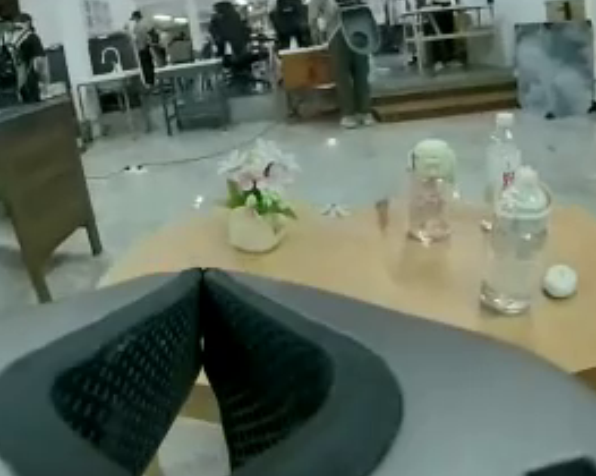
Ranking the table seen at (413, 270) and the point at (449, 116) by depth, the farther comes out as the point at (449, 116).
In this image, the depth of the point at (125, 153) is roughly 3.0 m.
The actual distance between the point at (449, 116) and the table seen at (413, 270) is close to 3.0 m.
Seen from the camera, the point at (75, 26) lies further off than the point at (46, 155) by about 2.0 m.
Along the depth axis, the point at (200, 153) lies beyond the point at (225, 232) by 2.1 m.
The segment joining the point at (350, 96) and the point at (46, 155) has a length of 2.7 m.
